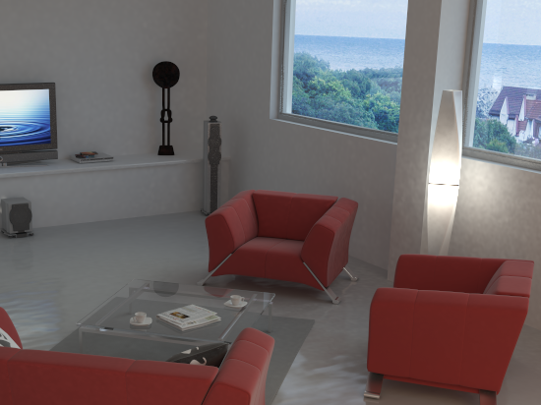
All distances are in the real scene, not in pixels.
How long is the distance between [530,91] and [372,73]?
75.5 inches

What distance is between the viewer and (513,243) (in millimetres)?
7102

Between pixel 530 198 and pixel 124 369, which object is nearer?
pixel 124 369

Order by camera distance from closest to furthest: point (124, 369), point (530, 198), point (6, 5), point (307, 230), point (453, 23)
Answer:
1. point (124, 369)
2. point (530, 198)
3. point (453, 23)
4. point (307, 230)
5. point (6, 5)

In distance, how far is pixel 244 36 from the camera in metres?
10.3

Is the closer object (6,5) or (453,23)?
(453,23)

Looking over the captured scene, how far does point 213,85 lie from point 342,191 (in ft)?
9.30

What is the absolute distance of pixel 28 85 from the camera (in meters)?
9.64

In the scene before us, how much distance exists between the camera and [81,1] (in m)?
10.1

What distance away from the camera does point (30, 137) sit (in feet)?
32.0

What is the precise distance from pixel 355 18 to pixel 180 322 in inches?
163

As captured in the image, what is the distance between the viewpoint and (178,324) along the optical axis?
5823 millimetres

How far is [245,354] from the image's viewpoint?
4.36m

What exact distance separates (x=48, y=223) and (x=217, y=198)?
2.04m

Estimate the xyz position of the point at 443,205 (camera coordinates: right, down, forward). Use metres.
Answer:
(1.37, 0.03, 7.15)

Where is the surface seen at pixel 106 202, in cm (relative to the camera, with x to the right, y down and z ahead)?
(-190, -1, 1004)

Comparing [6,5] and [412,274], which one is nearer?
[412,274]

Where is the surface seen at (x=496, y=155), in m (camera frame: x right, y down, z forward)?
(1.82, -0.37, 7.33)

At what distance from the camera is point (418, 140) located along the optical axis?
764cm

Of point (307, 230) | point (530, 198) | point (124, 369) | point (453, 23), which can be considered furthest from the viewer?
point (307, 230)

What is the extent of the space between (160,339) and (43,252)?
3.29 m

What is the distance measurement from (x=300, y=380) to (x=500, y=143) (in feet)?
9.19

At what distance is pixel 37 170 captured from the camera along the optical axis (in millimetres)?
9511
